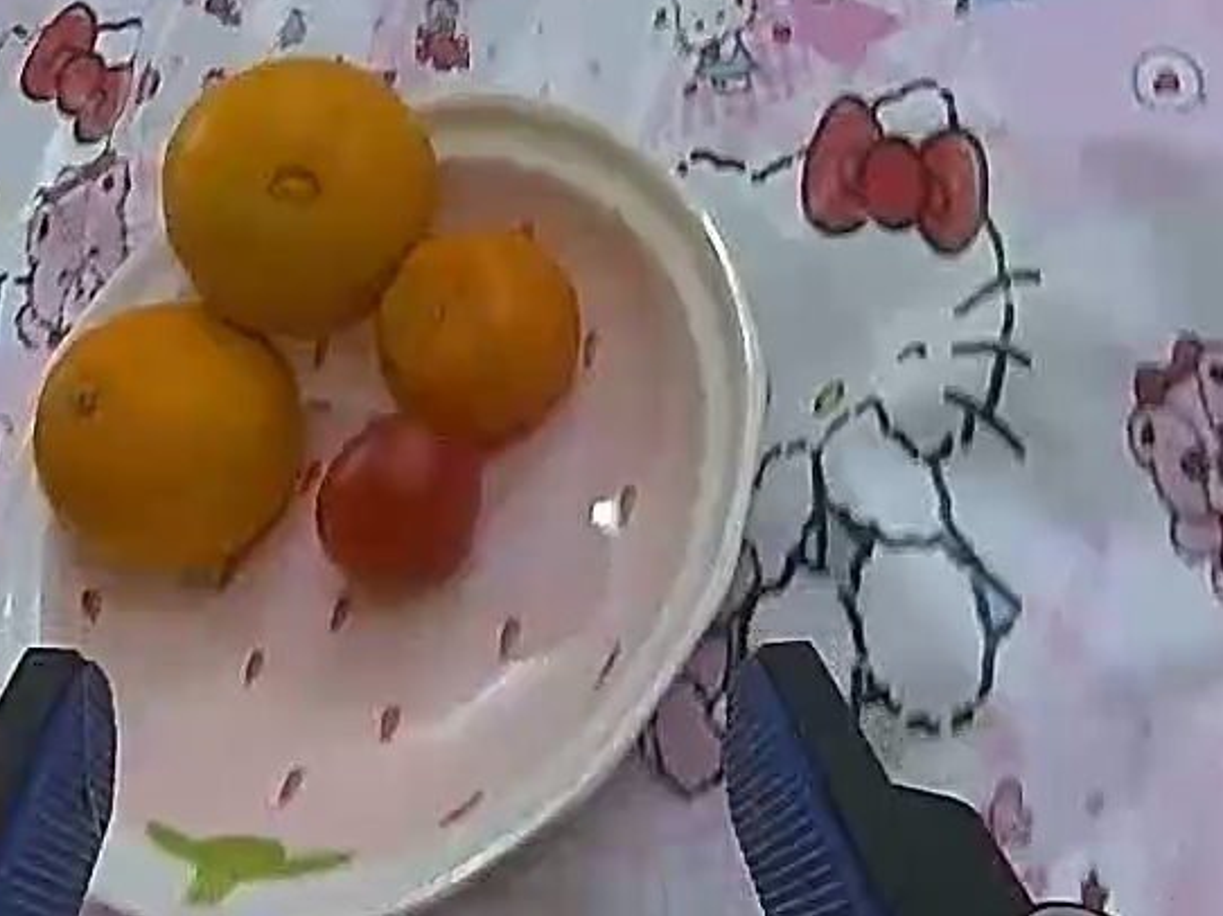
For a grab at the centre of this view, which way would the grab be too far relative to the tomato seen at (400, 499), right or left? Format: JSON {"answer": "right"}
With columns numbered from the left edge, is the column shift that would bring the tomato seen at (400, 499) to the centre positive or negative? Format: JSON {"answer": "positive"}
